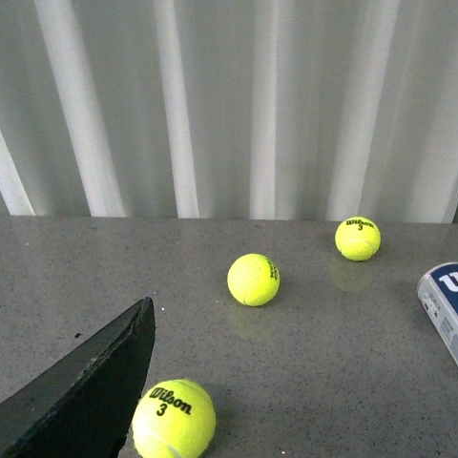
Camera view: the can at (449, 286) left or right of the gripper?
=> Right.
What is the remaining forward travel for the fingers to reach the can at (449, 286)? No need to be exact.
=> 259 mm.
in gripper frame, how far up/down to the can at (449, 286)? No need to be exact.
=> 193 mm down.
